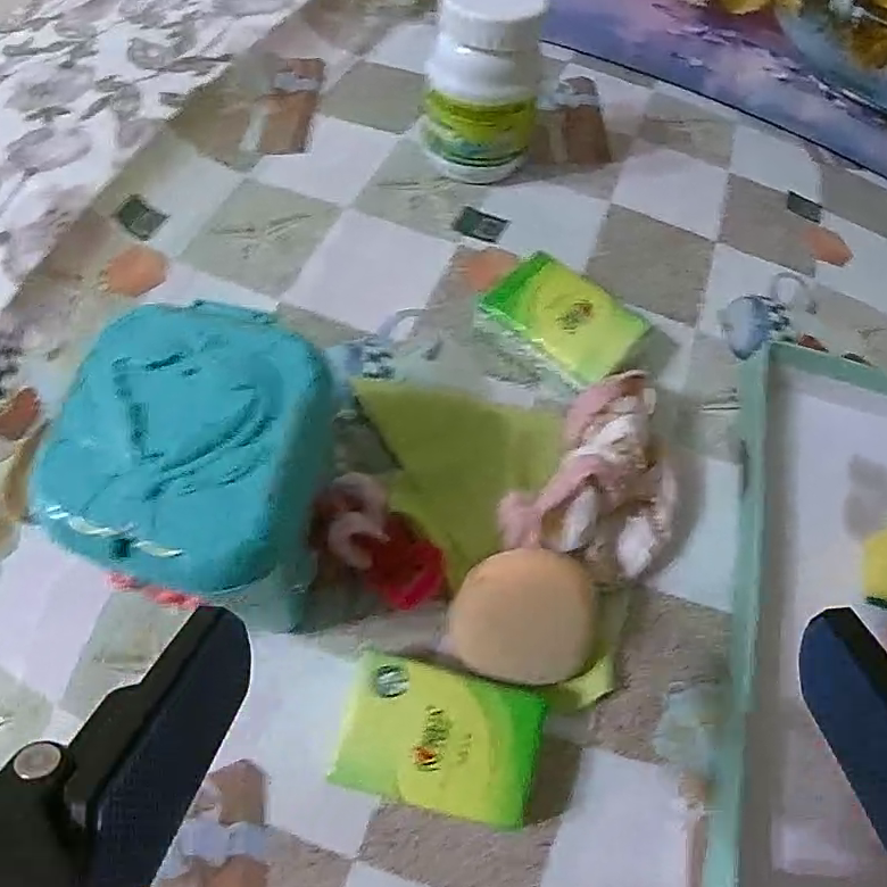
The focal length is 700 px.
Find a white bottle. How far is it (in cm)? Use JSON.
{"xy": [482, 83], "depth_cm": 30.4}
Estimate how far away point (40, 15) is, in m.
0.42
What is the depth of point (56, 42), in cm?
39.7
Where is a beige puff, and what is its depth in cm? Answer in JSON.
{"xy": [523, 615], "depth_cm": 22.3}
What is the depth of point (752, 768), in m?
0.23
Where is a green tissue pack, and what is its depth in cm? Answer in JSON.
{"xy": [437, 736], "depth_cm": 20.4}
